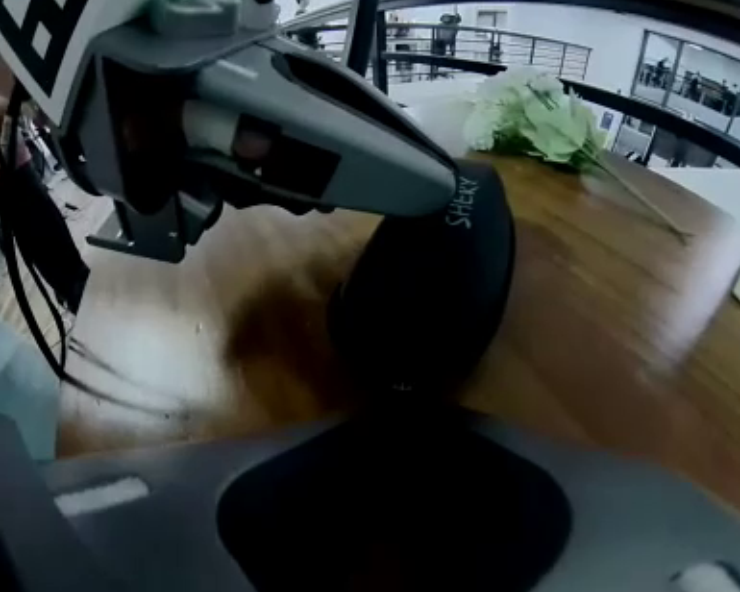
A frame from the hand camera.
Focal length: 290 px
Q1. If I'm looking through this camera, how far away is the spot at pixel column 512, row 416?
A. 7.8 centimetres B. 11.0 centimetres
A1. B

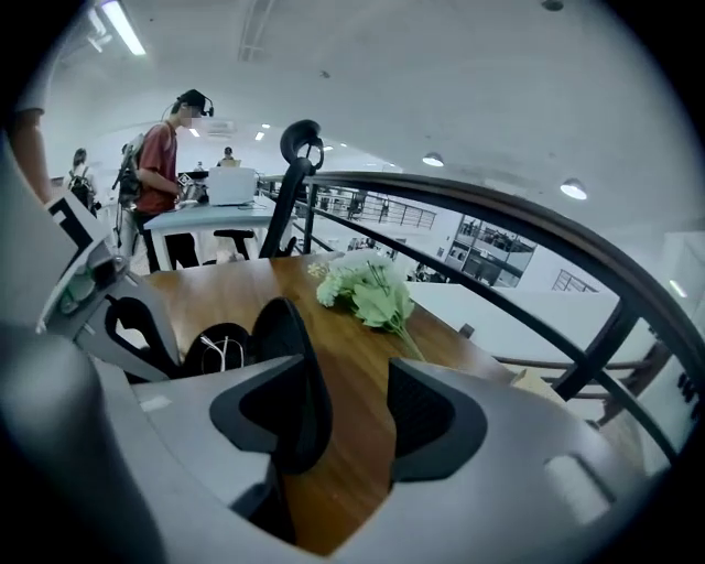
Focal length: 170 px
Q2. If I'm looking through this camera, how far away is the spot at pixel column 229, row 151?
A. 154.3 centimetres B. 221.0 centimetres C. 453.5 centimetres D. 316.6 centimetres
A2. D

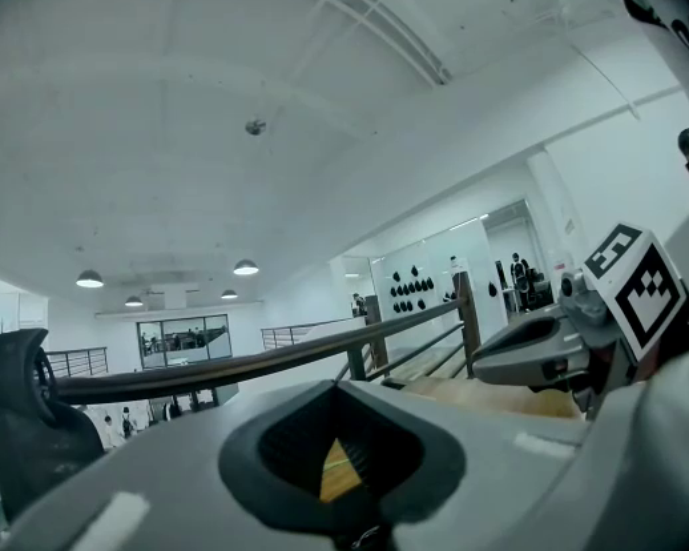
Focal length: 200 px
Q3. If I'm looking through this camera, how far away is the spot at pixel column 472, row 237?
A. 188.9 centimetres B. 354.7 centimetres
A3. B

